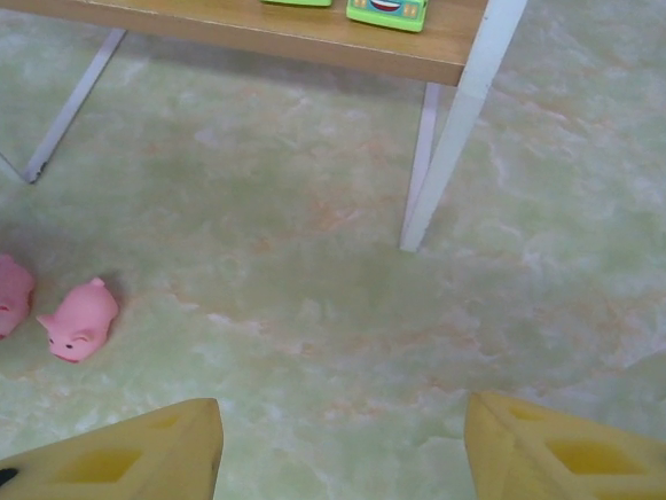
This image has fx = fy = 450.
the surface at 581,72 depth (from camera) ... 39.4 cm
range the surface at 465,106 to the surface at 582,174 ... 22.0 cm
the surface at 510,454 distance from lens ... 7.1 cm
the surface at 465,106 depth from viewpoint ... 17.9 cm
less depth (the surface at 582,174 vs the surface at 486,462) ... the surface at 486,462
